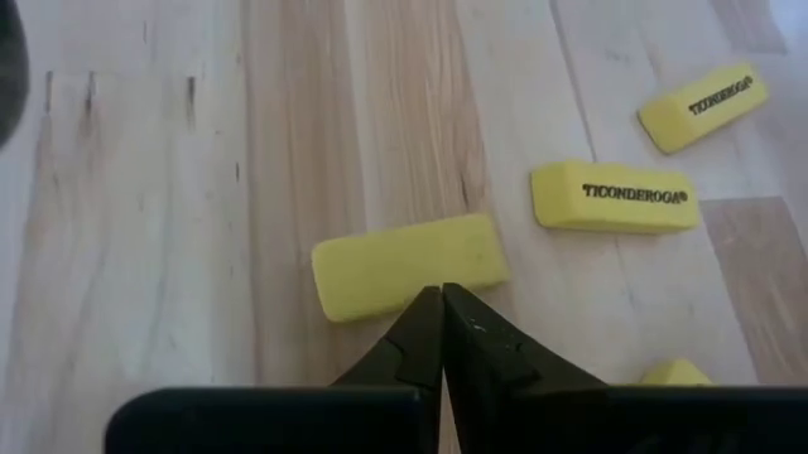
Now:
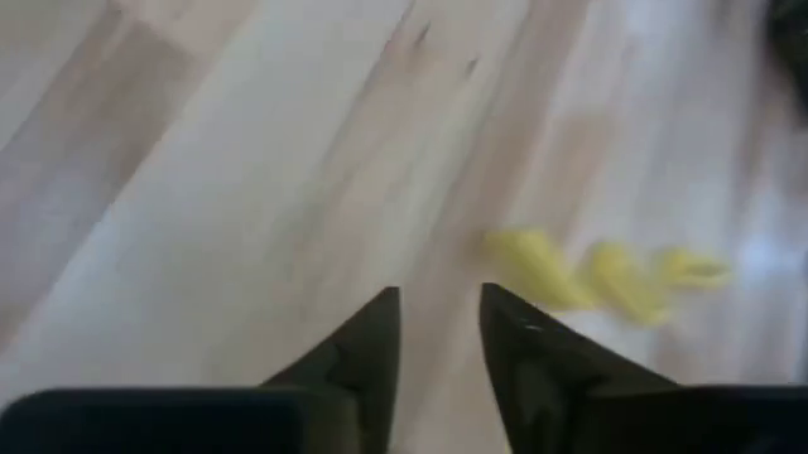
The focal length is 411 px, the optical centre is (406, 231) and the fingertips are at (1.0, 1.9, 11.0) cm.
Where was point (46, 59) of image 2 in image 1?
out of view
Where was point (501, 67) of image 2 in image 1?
[239, 63]
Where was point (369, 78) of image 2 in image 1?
[33, 198]
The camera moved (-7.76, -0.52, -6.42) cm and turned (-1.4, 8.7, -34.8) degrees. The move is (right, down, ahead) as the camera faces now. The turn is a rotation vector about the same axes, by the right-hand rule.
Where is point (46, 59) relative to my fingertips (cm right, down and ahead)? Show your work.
Match in image 1: out of view, so can't triangulate
Estimated depth ≈ 10.8 cm
Right of the camera ≈ -9.6 cm
Down from the camera ≈ -4.6 cm
From the fingertips = (right, down, depth) − fingertips = (-9.6, -4.6, 10.8) − (1.0, 1.9, 11.0) = (-10.6, -6.5, -0.2) cm
Would the fingertips close on that exact spot? no
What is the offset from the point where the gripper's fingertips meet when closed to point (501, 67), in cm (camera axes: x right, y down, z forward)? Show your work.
Match in image 1: (239, 63)
Lens distortion: small
Corrected for the turn = (239, 63) rotated by (1.4, -8.7, 34.8) degrees = (305, -47)
Disparity in x = 305 − 501 = -196 px
Pixels from centre = 305 − 406 = -101 px
Depth = (focal length × move right − pixels from centre × move ahead) / disparity = (411 × (-7.76) − (-101) × (-6.42)) / (-196) = (-3189.36 − 648.42) / (-196) = -3837.78 / (-196) = 19.6 cm
Right of the camera = (x − centre x) × depth / focal length = (501 − 406) × 19.6 / 411 = 4.5 cm
Down from the camera = (y − centre y) × depth / focal length = (67 − 231) × 19.6 / 411 = -7.8 cm
From the fingertips = (right, down, depth) − fingertips = (4.5, -7.8, 19.6) − (1.0, 1.9, 11.0) = (3.5, -9.7, 8.6) cm
Would the fingertips close on that exact spot? no
